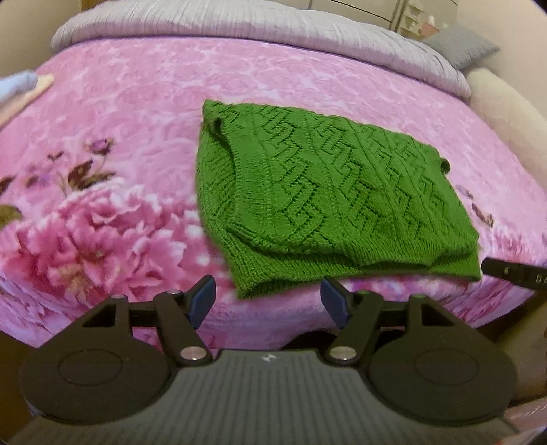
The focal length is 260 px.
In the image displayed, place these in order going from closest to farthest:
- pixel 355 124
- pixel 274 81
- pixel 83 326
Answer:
pixel 83 326 → pixel 355 124 → pixel 274 81

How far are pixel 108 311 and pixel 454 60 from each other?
62.21 inches

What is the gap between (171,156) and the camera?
11.53 inches

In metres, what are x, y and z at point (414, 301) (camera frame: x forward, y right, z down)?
(0.081, 0.055, 0.031)

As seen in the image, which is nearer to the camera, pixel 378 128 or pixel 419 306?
pixel 419 306

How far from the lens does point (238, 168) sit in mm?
261

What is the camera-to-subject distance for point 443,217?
0.280m

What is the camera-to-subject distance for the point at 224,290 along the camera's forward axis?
0.204 metres

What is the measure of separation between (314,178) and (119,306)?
22.9cm

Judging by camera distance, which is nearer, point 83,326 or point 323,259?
point 83,326

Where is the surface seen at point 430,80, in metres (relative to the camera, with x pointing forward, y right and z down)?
(0.908, 0.774, -0.657)

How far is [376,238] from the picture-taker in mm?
242

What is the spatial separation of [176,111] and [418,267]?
410 millimetres

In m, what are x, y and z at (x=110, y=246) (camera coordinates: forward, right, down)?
(0.201, -0.145, 0.026)

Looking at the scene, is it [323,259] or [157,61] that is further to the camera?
[157,61]

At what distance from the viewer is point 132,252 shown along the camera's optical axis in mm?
204

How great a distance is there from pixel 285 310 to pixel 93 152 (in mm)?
302

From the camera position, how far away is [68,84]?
16.39 inches

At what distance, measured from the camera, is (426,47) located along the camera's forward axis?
94.6 cm

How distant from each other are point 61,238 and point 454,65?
1605mm

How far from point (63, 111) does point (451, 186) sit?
2.315 feet

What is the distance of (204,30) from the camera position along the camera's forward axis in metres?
0.718

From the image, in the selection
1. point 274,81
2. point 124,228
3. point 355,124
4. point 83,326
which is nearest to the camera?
point 83,326
